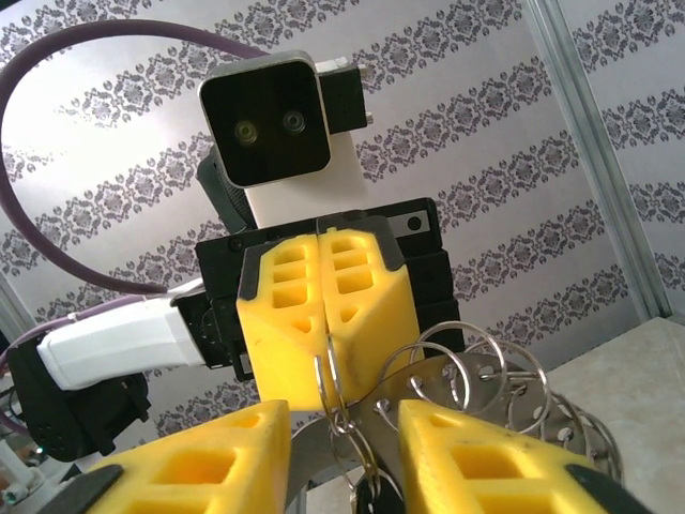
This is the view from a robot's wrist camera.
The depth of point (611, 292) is 0.790 meters.
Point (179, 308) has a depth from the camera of 0.296 meters.
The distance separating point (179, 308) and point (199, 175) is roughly 0.097 meters.
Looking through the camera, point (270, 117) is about 0.151 meters away.
